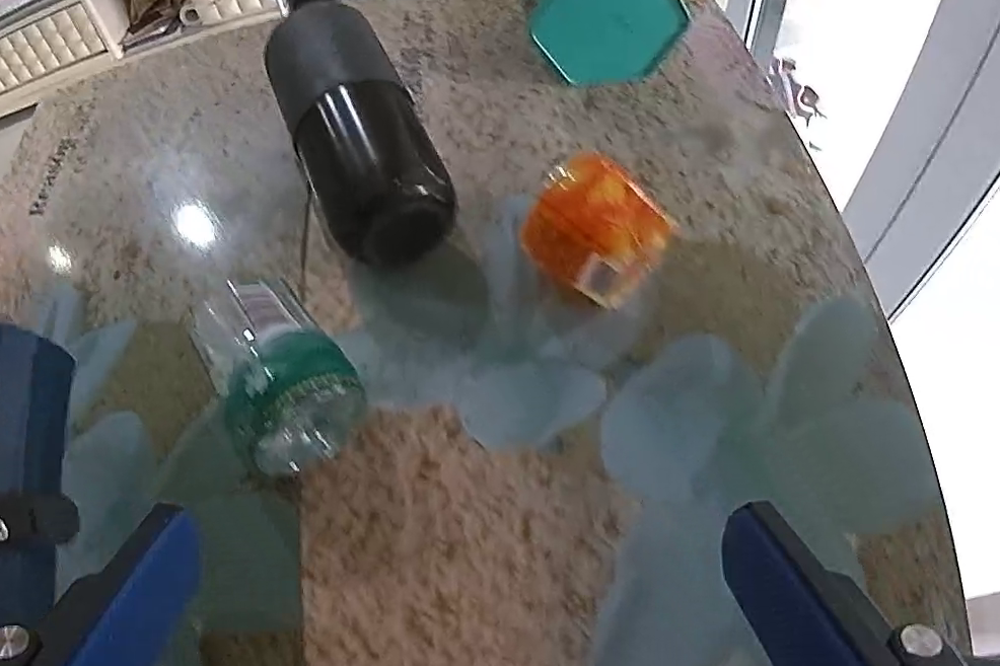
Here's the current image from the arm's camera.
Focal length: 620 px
what is distance of the black bottle to the camera
1) 30.4 cm 2) 58.4 cm 3) 112.3 cm
-> 1)
How wide is the black bottle from the gripper's point of view?
1) 15.1 cm 2) 3.3 cm 3) 32.6 cm 4) 7.0 cm
-> 4)
Can you tell how far the orange cup is from the camera?
1) 27.4 cm 2) 47.2 cm
-> 1)
Work out how far the stone table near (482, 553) is from the camera's viewpoint.
1) 26.8 cm 2) 49.1 cm
-> 1)
Tell me the distance from the viewpoint to the teal hexagonal container.
1) 22.1 cm 2) 34.1 cm
-> 2)
